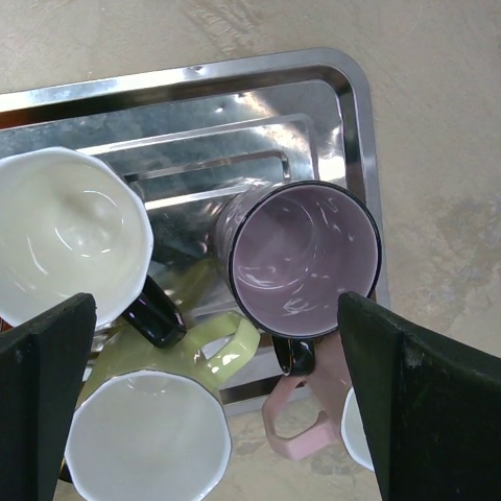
Comparing the pink handle @ [321, 433] with the smoky purple mug @ [299, 244], the object closer to the gripper's fingertips is the pink handle.
To place the pink handle @ [321, 433] at the tray @ [189, 135], the robot would have to move it horizontally to the left in the image.
the on-screen vertical direction for getting the smoky purple mug @ [299, 244] to the tray @ [189, 135] is up
